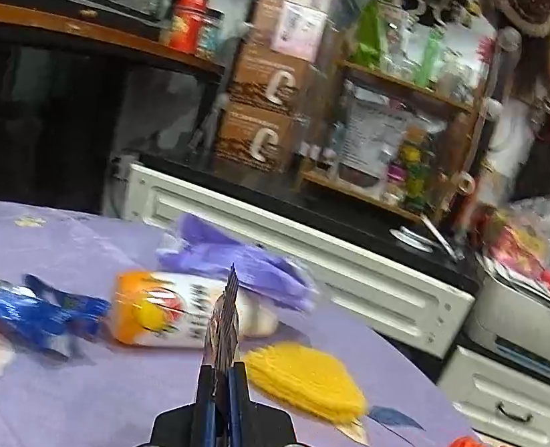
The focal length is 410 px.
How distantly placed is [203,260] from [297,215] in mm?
494

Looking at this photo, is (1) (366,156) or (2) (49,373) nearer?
(2) (49,373)

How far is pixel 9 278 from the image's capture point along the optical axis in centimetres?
33.2

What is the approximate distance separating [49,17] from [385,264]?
2.420 feet

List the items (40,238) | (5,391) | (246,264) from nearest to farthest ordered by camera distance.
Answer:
1. (5,391)
2. (246,264)
3. (40,238)

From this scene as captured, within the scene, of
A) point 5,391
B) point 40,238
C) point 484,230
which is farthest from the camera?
point 484,230

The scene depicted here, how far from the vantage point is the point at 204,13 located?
0.94 meters

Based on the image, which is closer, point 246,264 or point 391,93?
point 246,264

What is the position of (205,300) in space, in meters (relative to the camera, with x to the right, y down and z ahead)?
(-0.054, 0.060, 0.316)

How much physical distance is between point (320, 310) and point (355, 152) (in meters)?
0.58

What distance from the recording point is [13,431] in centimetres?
18.7

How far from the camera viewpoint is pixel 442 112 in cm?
92.8

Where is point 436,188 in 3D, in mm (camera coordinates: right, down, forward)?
(419, -99, 1010)

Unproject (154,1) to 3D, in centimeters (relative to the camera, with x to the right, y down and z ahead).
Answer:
(-30.3, -61.6, 96.7)

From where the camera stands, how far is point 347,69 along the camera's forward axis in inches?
35.68

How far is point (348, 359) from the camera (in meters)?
0.40

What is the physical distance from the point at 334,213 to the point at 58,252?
0.58 metres

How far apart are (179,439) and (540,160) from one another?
3.898ft

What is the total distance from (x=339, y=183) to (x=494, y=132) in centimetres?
46.1

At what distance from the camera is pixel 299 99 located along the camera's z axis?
40.61 inches

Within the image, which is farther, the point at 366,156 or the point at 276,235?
the point at 366,156

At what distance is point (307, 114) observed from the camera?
1066 mm

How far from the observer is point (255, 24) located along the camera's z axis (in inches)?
39.59
